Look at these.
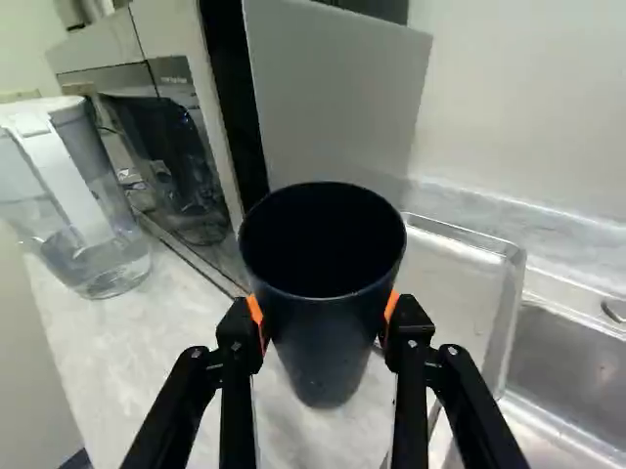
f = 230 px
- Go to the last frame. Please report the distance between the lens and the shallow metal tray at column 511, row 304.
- 0.304 meters
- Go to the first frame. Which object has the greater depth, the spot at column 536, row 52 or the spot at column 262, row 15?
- The spot at column 536, row 52
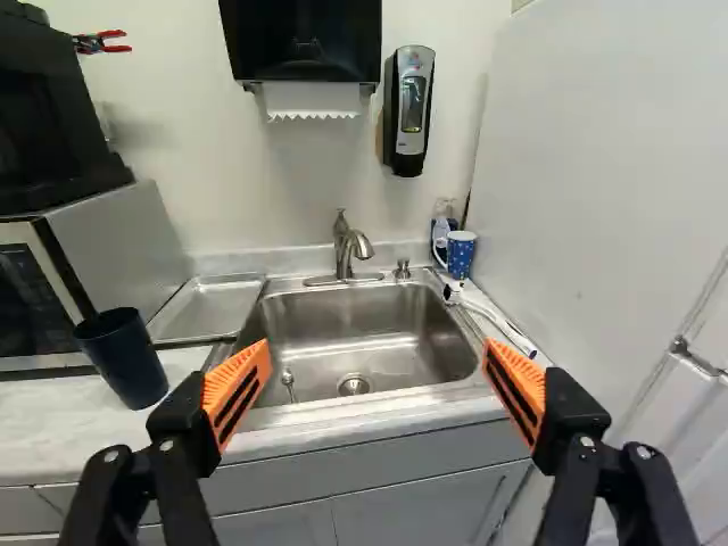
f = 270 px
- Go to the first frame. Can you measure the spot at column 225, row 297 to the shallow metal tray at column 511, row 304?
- 0.393 meters
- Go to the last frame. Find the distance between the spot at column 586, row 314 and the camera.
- 0.442 meters
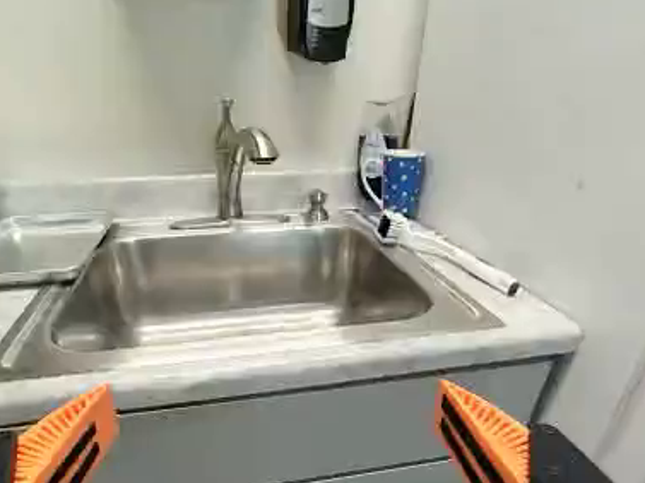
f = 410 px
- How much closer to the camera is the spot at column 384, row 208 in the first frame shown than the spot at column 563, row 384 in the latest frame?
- 0.408 meters
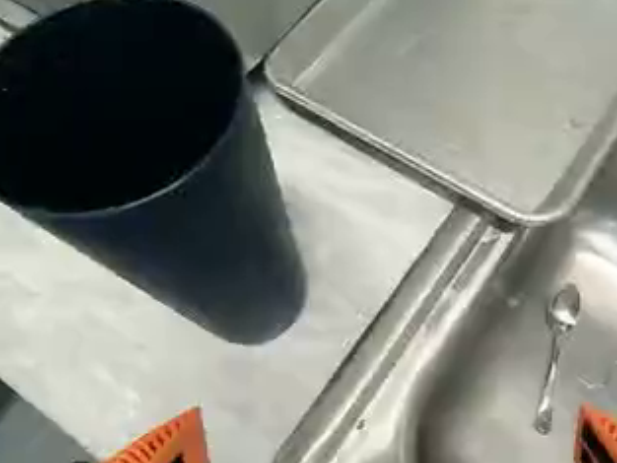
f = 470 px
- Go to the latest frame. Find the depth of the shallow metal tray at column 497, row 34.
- 0.355 meters
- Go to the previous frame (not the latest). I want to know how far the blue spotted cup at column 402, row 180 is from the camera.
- 0.830 meters
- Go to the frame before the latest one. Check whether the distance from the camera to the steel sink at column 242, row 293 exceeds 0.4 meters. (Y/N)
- Y
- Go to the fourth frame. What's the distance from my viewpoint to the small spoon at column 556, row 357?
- 0.424 meters
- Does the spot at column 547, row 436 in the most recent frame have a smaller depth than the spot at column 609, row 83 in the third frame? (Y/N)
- Y
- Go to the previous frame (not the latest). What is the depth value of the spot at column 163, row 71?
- 0.804 meters
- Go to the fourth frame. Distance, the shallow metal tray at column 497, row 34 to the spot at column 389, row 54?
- 0.083 meters
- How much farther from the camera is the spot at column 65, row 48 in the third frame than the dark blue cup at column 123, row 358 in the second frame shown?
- 0.350 meters
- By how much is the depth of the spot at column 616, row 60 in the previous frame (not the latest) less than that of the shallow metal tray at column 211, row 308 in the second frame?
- 0.212 meters
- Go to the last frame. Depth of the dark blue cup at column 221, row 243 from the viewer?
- 0.173 meters
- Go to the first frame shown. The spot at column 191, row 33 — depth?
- 0.131 meters
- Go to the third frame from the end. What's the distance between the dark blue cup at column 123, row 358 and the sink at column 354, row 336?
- 0.544 meters
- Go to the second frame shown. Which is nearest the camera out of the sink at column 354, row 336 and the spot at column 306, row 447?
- The spot at column 306, row 447
